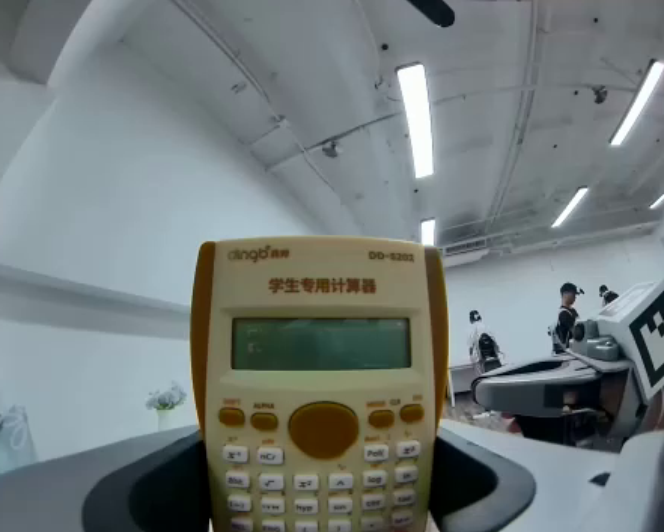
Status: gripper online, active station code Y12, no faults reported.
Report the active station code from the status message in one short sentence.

The active station code is Y12.

Which one is closer to the lens, the spot at x=505, y=412 or the spot at x=164, y=210, in this image?

The spot at x=505, y=412.

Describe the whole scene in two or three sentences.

A cream and brown calculator with Chinese text is held up close to the camera between two dark gripper jaws. Behind it is a bright white room with long ceiling lights, and a vase of pale flowers stands to the left. On the right there is robotic-looking equipment with a black-and-white marker, and a few people are in the background.

Of the two, the spot at x=494, y=181 and the spot at x=217, y=157, which one is farther back?

The spot at x=494, y=181.

I'd like the distance from the camera to the spot at x=380, y=386. Round it.

3 in.

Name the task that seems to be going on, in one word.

Grasping

Depth ordering question: the calculator located at x=321, y=434 in front of the spot at x=432, y=232 relative to the camera?

Yes.

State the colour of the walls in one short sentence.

The walls are white.

